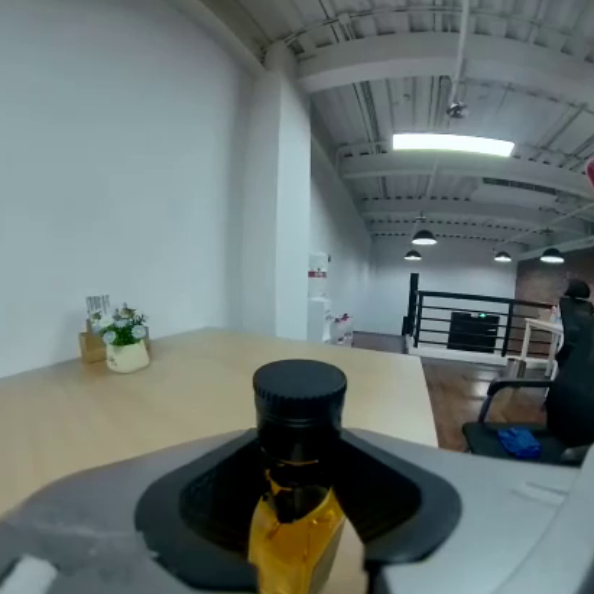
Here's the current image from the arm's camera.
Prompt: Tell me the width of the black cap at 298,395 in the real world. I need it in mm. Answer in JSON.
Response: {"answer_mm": 36}

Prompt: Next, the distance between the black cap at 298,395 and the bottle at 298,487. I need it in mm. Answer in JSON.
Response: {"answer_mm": 51}

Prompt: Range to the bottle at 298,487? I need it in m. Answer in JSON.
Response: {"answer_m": 0.088}

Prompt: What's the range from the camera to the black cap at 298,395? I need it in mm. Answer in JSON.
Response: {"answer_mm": 81}

